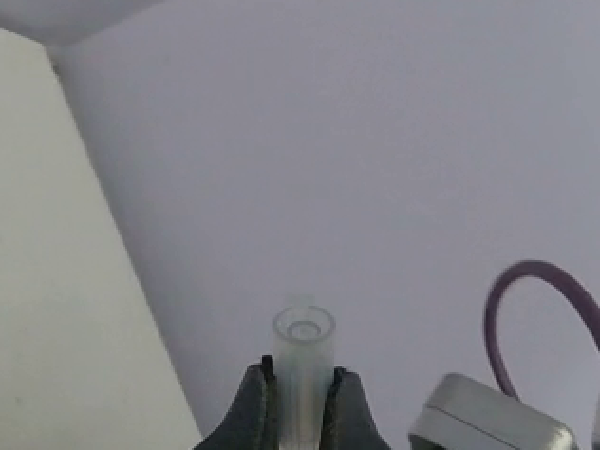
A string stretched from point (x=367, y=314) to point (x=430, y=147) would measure 19.6 centimeters.
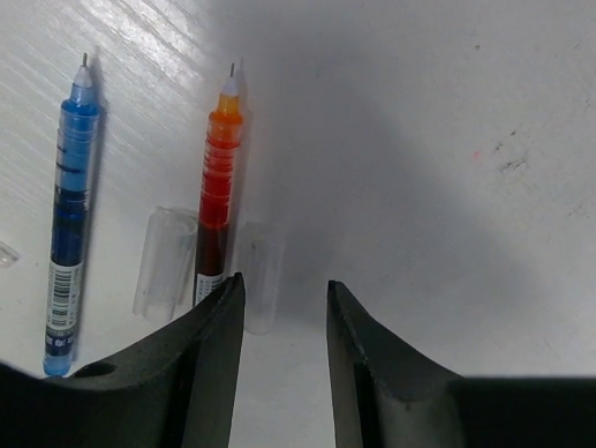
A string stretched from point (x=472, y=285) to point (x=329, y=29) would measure 10.1 centimeters.
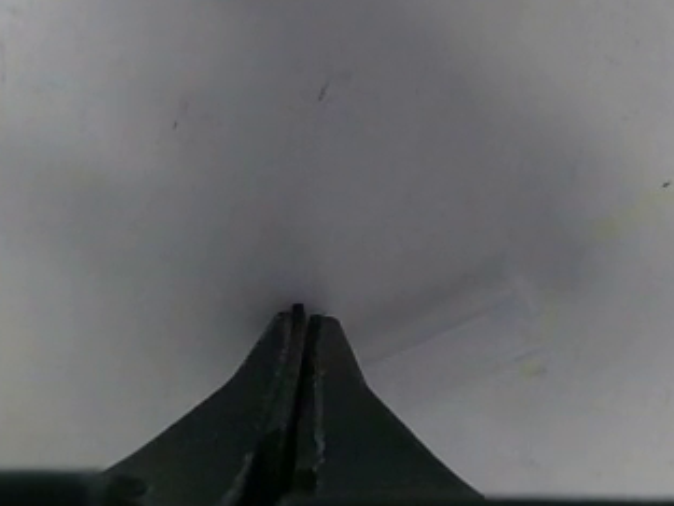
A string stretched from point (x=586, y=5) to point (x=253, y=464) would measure 8.5 centimeters.
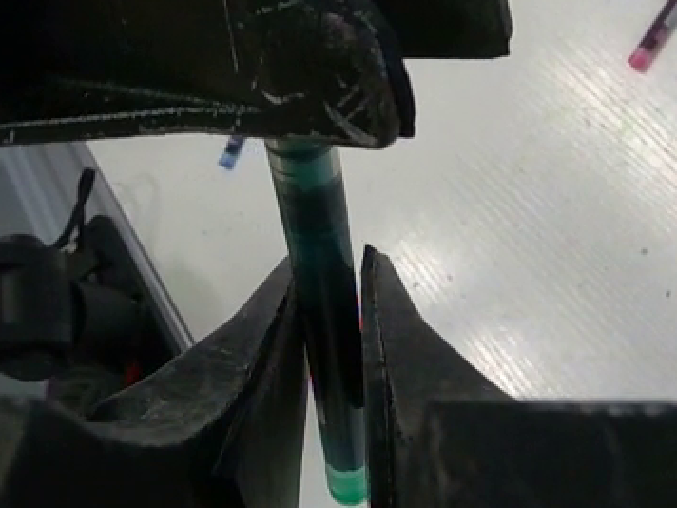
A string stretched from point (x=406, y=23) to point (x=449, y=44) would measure 0.6 centimeters.
